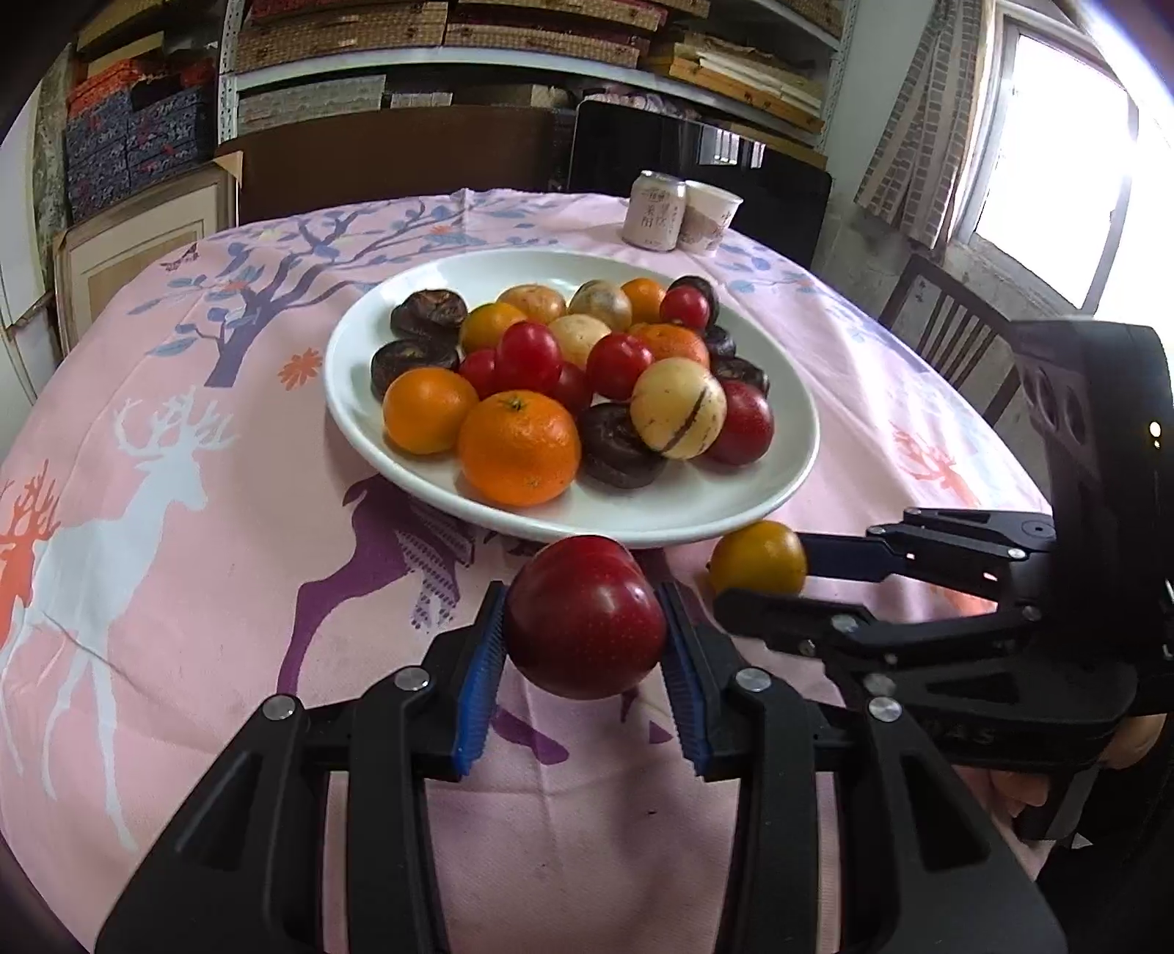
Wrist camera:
Question: If the orange-yellow fruit at (425,402) and the paper cup traded places, would the paper cup end up to the right or left of the orange-yellow fruit at (425,402)?
Answer: left

Question: Turn the picture a quarter turn clockwise: would the paper cup be below or above the orange-yellow fruit at (425,402)?
Answer: below

Question: In a camera coordinate system whose z axis points into the scene, would the paper cup sit at a lower z than the pale yellow round fruit at (679,402)?
Answer: no

Question: If I push the pink cloth at (202,551) from its left side, will it move away from the centre or toward the centre of the photo?
Answer: toward the centre

Question: Under the rule 'ignore the pale yellow round fruit at (679,402) unless it is the farther of it and the paper cup from the lens', is the pale yellow round fruit at (679,402) ignored?
Answer: yes

